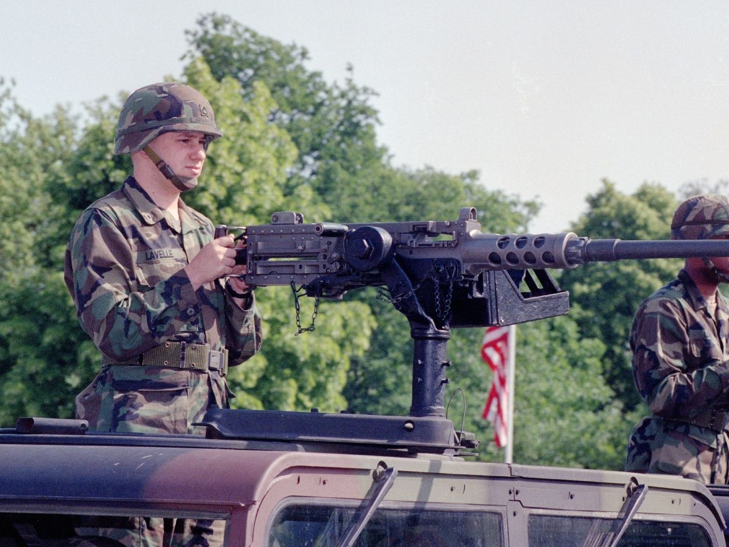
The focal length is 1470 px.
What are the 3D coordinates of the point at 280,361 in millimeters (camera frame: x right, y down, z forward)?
(-1296, 1358, 22551)

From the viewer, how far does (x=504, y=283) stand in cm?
465

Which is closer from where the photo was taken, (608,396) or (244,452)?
(244,452)

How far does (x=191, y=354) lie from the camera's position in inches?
191

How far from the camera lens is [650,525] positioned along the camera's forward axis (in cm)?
453

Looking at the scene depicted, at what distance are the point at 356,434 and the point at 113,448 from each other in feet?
2.39

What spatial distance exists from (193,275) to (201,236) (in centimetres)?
45

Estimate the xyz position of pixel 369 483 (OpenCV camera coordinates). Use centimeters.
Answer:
(1, 54, 380)

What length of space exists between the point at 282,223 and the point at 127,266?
56cm

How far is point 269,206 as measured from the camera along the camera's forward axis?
75.3 ft

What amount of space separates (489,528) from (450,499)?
0.17 m

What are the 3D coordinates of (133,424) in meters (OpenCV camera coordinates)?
(-0.75, 0.49, 4.73)

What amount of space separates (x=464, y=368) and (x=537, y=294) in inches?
1051

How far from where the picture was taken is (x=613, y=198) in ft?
129

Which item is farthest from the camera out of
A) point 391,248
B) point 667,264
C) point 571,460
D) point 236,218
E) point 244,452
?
point 667,264

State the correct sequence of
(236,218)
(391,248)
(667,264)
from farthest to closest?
1. (667,264)
2. (236,218)
3. (391,248)

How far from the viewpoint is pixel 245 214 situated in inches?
874

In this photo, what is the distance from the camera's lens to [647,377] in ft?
20.4

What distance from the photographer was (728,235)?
21.6ft

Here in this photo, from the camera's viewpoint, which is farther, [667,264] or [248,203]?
[667,264]

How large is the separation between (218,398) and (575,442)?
2689 cm

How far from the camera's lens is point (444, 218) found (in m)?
31.4

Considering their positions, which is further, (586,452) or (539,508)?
(586,452)
